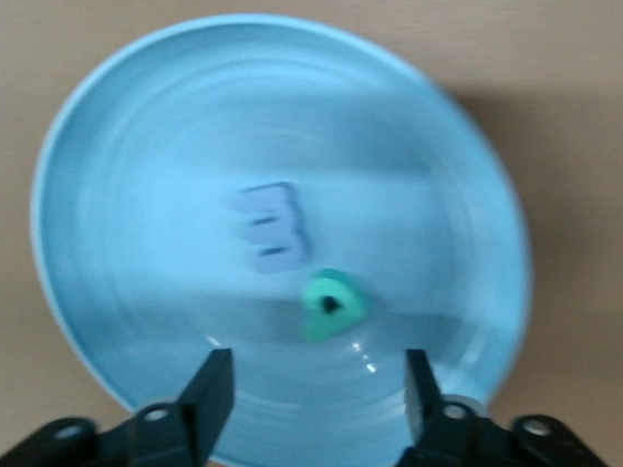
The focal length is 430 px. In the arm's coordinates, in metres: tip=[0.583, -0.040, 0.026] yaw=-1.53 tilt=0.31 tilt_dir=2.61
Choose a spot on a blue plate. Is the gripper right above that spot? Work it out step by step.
Blue plate: pixel (121, 157)
Where the gripper would land: (329, 334)
Gap right in the image ≈ -0.083 m
Gap up in the image ≈ 0.075 m
Image right, in the arm's axes = (cos(yaw), sin(yaw)) = (cos(-1.53), sin(-1.53)) = (0.041, -0.999)
Image up, in the arm's axes = (-sin(yaw), cos(yaw)) = (0.999, 0.041)
Move = gap right × image right + gap up × image up = -0.083 × (0.041, -0.999) + 0.075 × (0.999, 0.041) = (0.072, 0.086) m
Target = tip + move = (0.583, -0.040) + (0.072, 0.086) = (0.655, 0.046) m
Distance to move = √(0.072² + 0.086²) = 0.112 m
Lined up (within 0.02 m)? 0.112 ≥ 0.02, so no
